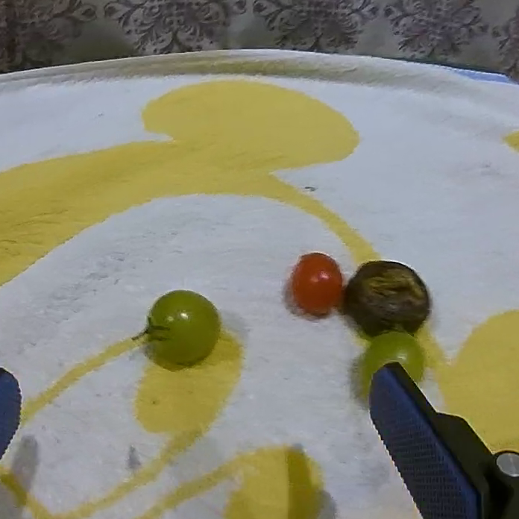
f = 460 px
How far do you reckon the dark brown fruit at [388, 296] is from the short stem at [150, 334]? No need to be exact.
0.10 metres.

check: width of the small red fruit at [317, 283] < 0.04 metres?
Yes.

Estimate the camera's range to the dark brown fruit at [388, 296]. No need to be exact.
0.19 metres.

